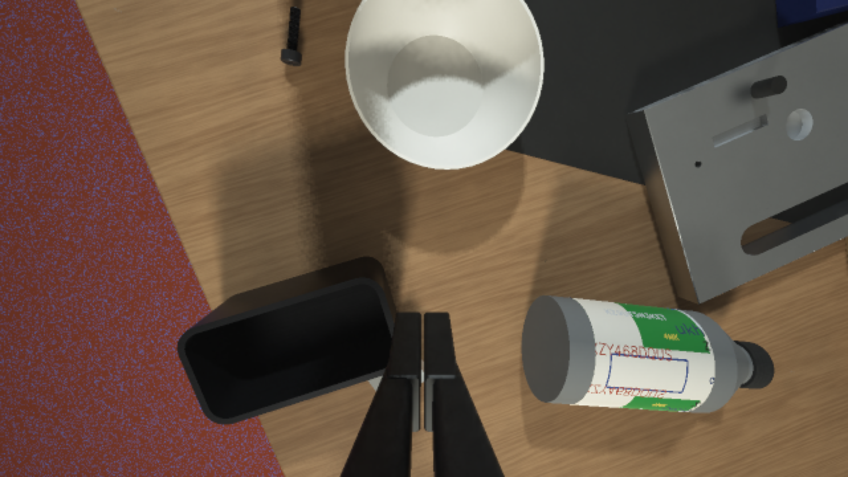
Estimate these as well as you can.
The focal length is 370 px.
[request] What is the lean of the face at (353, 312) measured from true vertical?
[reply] 90 deg
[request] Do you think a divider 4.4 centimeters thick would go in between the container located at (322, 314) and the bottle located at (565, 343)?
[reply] yes
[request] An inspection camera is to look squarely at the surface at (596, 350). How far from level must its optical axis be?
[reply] 67 deg
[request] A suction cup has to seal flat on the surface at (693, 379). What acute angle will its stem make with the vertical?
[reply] 3 deg
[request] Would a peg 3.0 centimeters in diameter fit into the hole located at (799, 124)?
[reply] no
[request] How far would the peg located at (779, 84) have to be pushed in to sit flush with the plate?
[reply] 1.3 centimeters
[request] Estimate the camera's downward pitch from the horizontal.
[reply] 79 deg
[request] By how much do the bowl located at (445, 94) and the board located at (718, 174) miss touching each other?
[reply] 8.1 centimeters
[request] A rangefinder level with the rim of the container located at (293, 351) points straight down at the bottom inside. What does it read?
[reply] 5.1 centimeters
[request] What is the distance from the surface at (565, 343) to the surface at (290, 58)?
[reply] 21.9 centimeters
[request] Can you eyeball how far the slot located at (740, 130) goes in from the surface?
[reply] 0.4 centimeters
